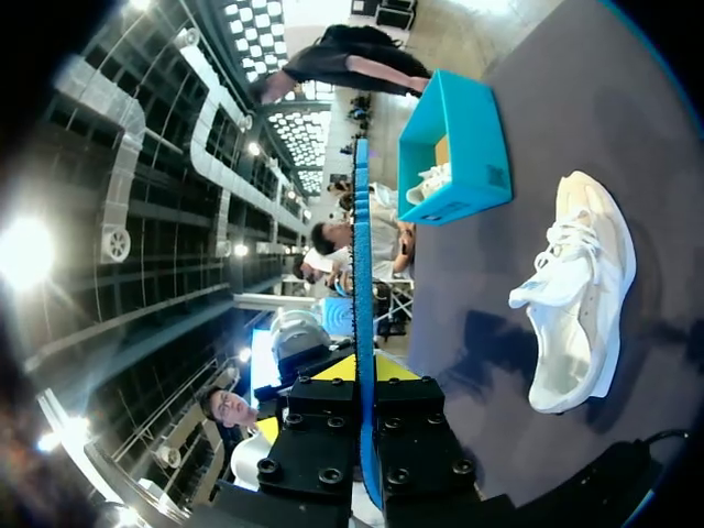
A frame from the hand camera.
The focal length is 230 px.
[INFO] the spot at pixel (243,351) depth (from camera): 6500 millimetres
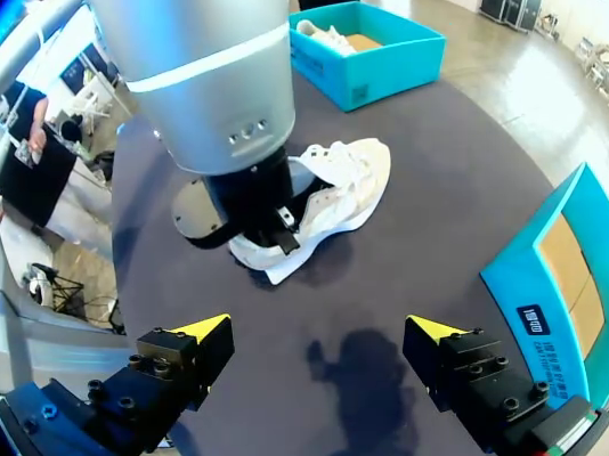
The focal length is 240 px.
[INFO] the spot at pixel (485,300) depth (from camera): 285 millimetres
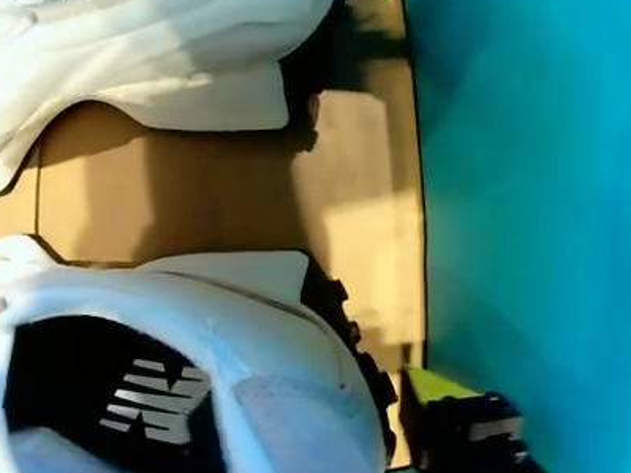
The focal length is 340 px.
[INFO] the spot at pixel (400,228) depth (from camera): 157 millimetres
